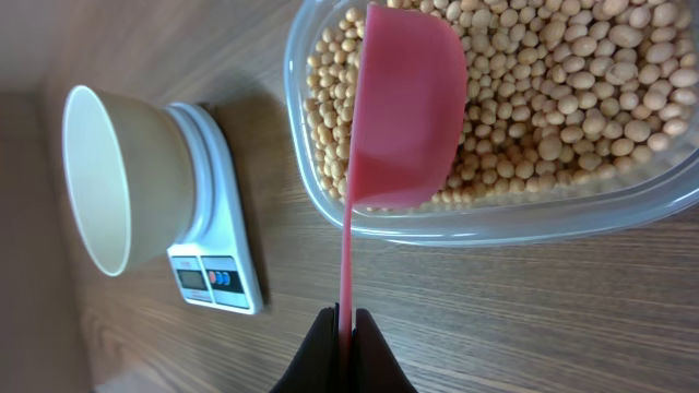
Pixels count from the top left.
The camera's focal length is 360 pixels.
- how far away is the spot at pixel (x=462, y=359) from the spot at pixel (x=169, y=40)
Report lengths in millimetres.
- About 427 mm.
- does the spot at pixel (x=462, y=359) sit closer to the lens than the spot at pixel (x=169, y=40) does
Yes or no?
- yes
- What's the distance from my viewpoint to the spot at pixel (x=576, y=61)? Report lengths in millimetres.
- Maybe 127 mm.
